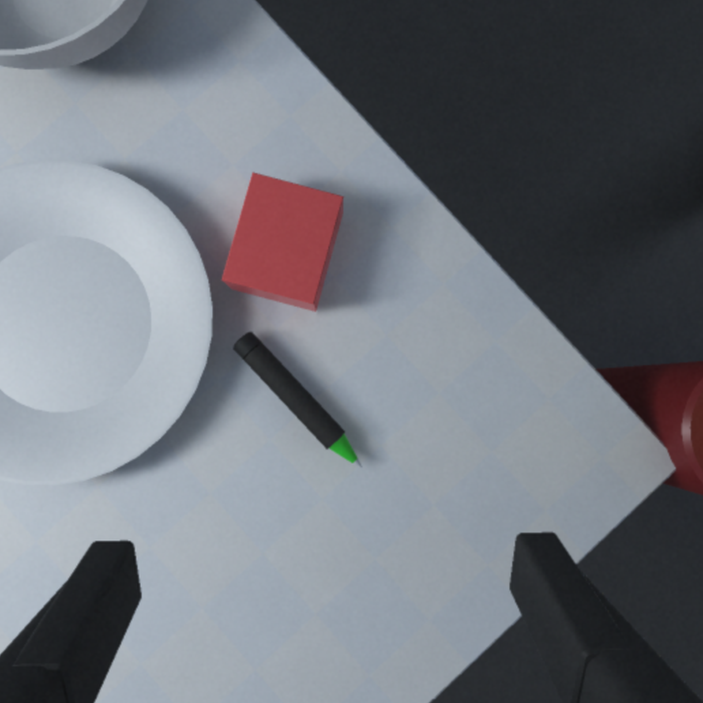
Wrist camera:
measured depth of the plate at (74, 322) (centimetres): 31
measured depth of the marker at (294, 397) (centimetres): 30
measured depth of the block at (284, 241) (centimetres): 29
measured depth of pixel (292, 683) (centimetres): 30
